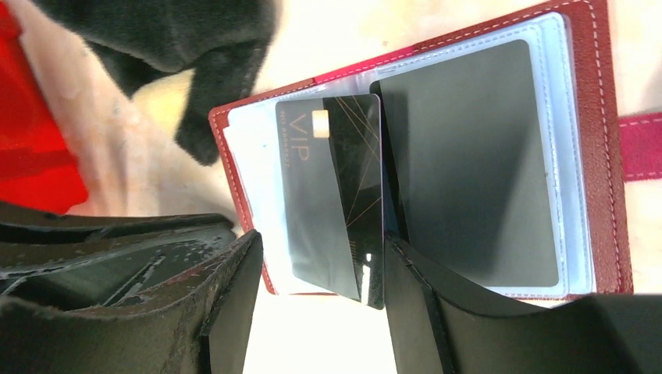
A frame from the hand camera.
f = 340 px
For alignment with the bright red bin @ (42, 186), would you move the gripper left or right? left
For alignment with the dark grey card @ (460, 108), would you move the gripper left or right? right
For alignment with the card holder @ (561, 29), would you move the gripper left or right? right
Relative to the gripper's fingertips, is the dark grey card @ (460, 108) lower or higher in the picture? higher
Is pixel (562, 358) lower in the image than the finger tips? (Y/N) Y
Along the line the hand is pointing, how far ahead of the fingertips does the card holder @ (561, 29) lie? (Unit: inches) 0.8 in
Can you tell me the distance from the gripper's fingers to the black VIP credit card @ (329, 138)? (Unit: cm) 4.4 cm
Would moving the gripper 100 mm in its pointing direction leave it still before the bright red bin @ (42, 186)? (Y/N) N
